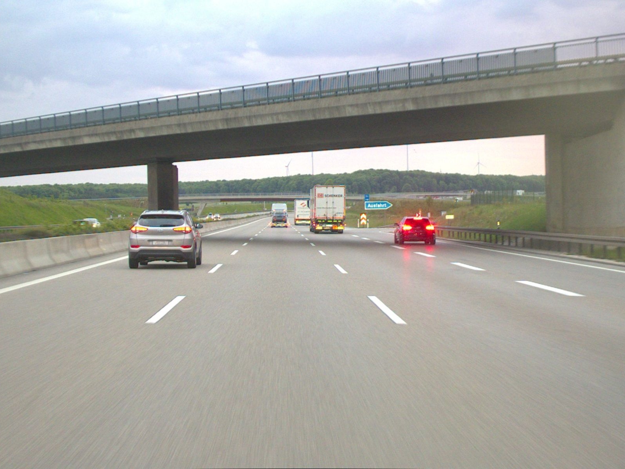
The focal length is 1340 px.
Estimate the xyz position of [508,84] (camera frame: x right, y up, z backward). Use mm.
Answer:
(8325, 6345, -57041)

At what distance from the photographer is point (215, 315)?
63.2 ft

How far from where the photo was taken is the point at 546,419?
985 centimetres

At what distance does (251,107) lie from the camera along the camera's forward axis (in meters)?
71.5

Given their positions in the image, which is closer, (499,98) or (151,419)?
(151,419)

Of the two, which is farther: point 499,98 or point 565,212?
point 565,212

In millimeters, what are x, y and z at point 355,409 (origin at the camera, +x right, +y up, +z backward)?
(328, -1325, -10243)

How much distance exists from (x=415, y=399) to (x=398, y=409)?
420mm

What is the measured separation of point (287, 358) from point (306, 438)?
487 cm

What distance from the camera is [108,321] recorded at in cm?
1820

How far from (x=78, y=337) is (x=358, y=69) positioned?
163ft

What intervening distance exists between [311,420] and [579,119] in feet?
171

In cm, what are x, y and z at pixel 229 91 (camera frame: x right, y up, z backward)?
(-458, 781, -7361)

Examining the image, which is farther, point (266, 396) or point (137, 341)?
point (137, 341)

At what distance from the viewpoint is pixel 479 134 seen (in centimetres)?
6934

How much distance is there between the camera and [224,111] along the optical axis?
2891 inches

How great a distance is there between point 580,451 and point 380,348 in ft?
21.5

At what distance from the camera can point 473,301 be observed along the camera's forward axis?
74.7ft

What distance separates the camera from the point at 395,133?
69.2 metres

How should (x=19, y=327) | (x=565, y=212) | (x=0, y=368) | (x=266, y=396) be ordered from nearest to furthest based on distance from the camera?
(x=266, y=396)
(x=0, y=368)
(x=19, y=327)
(x=565, y=212)

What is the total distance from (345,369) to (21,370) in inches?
121

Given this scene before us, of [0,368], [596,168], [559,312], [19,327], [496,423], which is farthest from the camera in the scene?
[596,168]

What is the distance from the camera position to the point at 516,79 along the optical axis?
186 ft
